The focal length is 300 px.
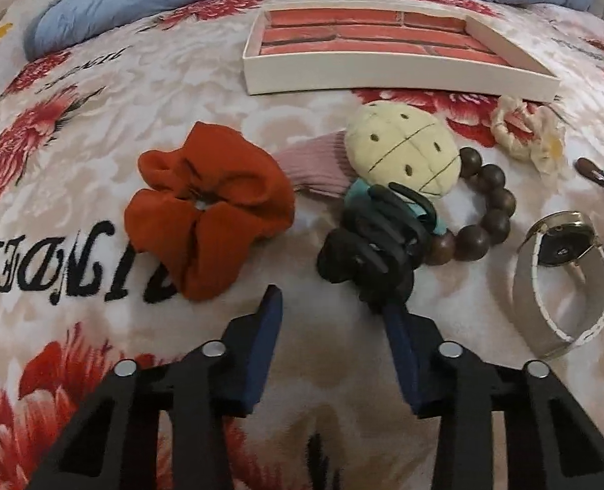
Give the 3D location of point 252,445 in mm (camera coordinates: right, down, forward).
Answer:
(-21, 79, 99)

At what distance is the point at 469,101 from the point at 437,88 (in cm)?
3.4

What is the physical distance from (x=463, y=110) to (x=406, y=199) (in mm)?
166

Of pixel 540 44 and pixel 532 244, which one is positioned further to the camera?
pixel 540 44

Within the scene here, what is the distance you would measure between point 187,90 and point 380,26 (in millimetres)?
287

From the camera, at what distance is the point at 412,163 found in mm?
125

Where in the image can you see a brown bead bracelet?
(492, 212)

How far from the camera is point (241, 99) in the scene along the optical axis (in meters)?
0.23

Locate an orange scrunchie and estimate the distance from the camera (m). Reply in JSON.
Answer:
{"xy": [208, 204], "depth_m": 0.143}

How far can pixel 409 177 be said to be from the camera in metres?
0.13

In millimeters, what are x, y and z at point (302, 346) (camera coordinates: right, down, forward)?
(0, 43, 123)

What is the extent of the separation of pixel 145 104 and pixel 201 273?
0.722ft

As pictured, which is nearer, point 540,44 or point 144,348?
point 144,348

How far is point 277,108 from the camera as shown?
0.22 m

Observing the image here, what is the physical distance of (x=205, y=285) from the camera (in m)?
0.13

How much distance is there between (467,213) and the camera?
0.516 feet

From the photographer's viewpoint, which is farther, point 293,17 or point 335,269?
point 293,17

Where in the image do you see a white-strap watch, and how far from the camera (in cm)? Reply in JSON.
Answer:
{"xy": [562, 278], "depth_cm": 12.5}

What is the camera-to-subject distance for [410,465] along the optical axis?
8.9 cm

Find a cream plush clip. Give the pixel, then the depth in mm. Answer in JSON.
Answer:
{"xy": [402, 148], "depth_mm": 125}

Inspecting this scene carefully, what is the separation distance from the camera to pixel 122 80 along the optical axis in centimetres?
29.8

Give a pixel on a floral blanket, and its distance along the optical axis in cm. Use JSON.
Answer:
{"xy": [84, 307], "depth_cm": 13.6}
